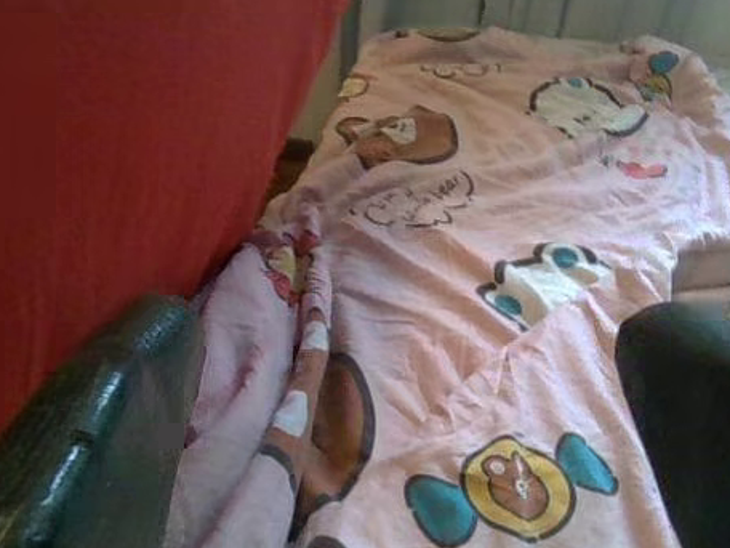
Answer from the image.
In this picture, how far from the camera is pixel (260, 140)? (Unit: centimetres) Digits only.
52.9
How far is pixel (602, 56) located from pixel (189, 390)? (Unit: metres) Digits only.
1.215
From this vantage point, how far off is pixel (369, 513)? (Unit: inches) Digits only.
15.5
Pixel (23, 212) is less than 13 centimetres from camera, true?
nope
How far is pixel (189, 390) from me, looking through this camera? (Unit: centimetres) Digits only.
9.8
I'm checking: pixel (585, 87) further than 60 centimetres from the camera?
yep
